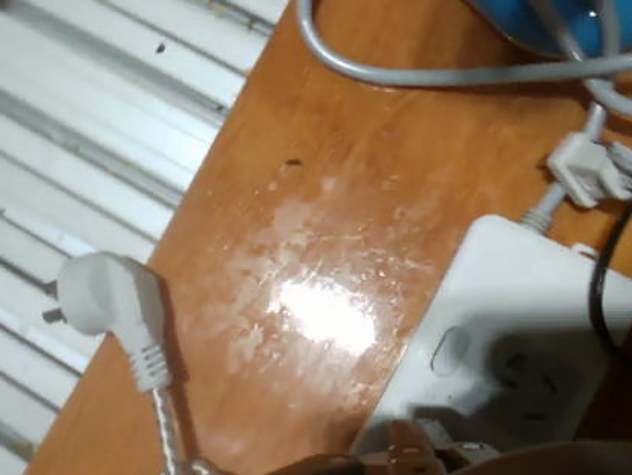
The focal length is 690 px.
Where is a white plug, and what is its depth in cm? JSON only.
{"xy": [109, 296], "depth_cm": 29.3}
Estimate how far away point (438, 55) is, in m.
0.312
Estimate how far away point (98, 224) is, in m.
0.331
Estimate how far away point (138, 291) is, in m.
0.293
